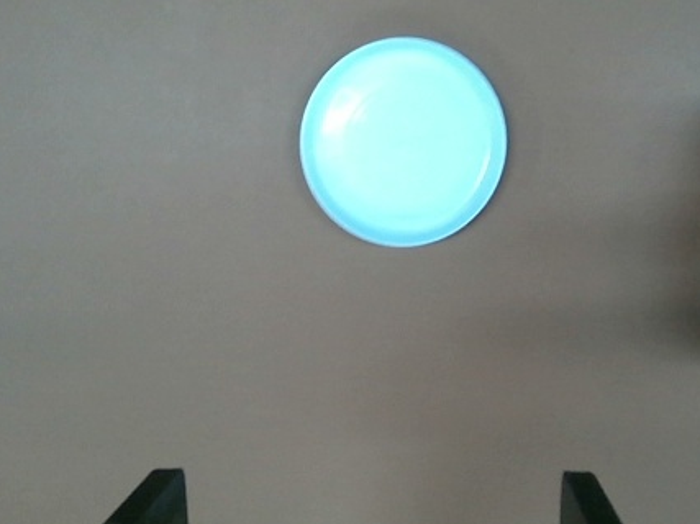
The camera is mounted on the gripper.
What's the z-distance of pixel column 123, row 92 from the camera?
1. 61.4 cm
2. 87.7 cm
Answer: 1.
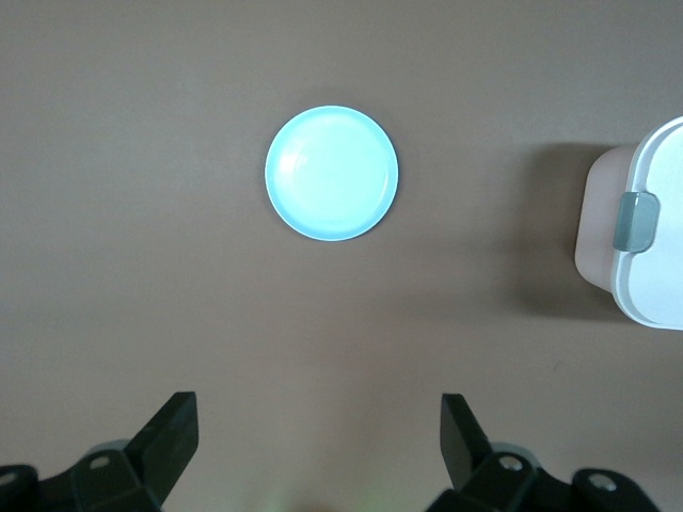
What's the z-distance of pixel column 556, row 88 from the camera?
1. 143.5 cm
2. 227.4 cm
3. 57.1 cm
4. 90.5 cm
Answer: 3.
